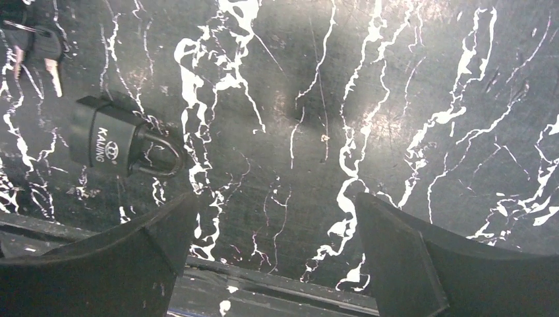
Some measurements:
To centre the black padlock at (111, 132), which direction would be counterproductive to pan, left or right?

Right

If this photo were flipped upside down, would the black padlock appear above the key at (47, 44)?

Yes

